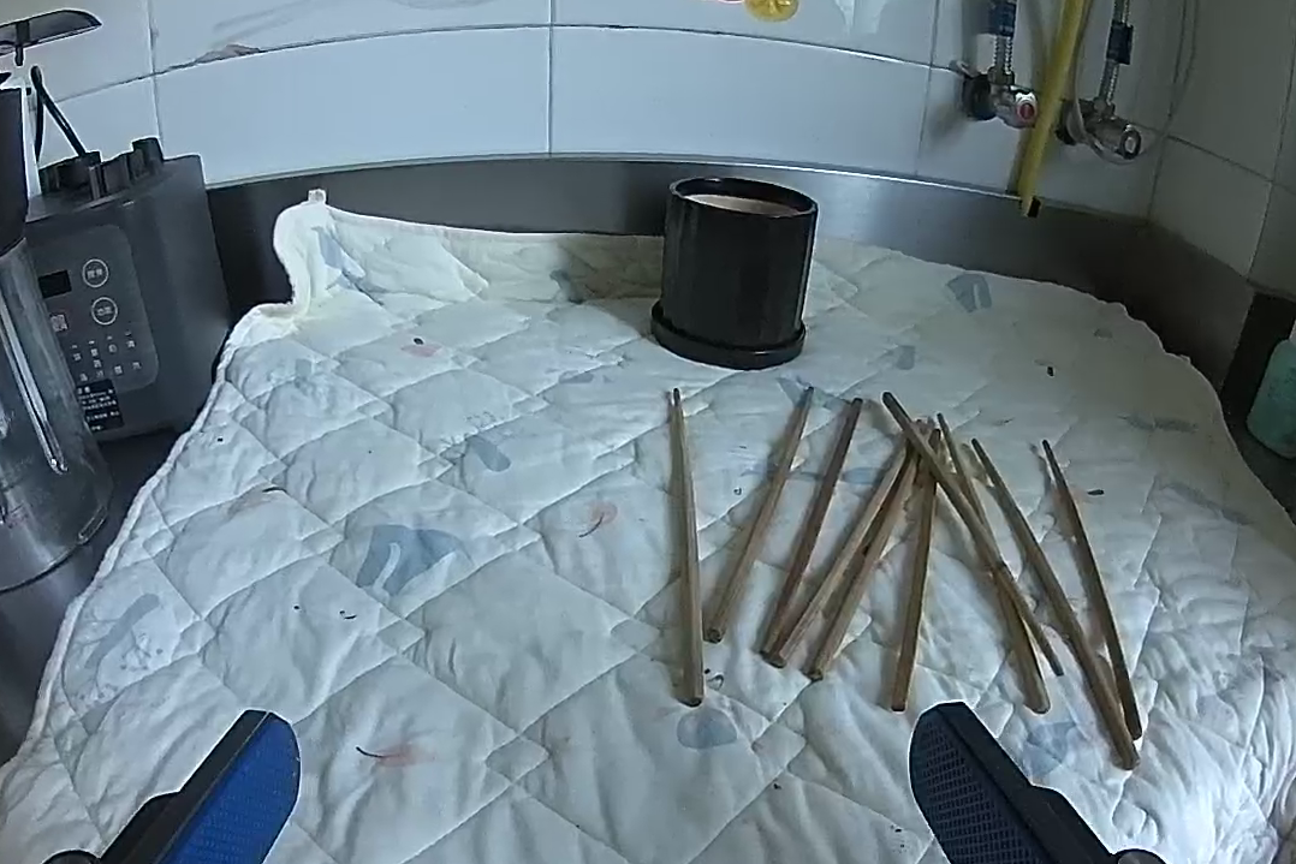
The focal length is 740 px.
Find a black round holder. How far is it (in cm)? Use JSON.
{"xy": [736, 260], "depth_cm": 46.1}
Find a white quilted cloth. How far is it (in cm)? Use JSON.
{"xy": [409, 542], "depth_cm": 34.0}
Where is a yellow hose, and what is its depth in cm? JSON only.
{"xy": [1057, 87], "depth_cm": 51.7}
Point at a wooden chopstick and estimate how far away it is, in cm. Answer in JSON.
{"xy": [790, 445], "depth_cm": 41.3}
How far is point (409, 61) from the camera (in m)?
0.495
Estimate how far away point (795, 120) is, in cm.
55.9
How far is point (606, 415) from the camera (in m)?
0.439
